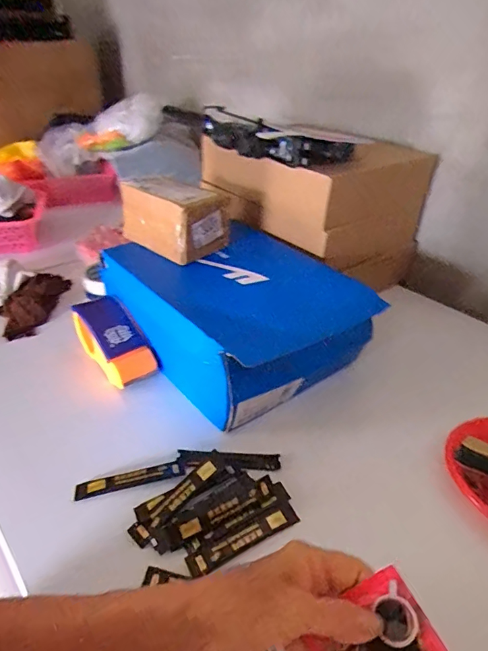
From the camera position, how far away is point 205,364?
512mm

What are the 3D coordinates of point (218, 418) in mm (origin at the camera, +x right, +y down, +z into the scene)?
(-31, 112, 547)

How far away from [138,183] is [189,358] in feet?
1.023

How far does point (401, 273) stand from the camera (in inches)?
34.76

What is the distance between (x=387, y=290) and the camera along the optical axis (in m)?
0.862

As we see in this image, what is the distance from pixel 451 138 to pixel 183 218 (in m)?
0.490

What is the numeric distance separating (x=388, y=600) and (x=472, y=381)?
54.4 cm

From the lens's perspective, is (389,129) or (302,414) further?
(389,129)

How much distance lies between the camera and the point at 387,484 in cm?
53.5

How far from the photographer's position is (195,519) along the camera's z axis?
43.5cm

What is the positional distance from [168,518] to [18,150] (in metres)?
1.309

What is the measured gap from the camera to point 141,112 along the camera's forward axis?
3.762 feet

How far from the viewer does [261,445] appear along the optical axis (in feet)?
1.779

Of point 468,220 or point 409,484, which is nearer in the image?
point 409,484

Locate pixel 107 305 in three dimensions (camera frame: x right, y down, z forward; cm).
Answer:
(-20.4, -3.0, 68.1)

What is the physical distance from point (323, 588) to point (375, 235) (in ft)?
2.132

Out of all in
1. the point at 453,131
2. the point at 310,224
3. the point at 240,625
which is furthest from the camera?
the point at 453,131

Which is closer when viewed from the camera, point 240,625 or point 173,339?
point 240,625

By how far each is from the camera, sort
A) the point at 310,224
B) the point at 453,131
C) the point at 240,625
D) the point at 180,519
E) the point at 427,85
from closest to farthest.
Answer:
the point at 240,625 → the point at 180,519 → the point at 310,224 → the point at 453,131 → the point at 427,85

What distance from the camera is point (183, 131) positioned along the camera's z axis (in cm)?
121.4

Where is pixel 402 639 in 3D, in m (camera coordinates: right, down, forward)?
(0.095, 0.189, 0.274)

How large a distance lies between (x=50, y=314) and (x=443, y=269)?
709 millimetres

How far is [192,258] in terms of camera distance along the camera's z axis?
0.679 metres
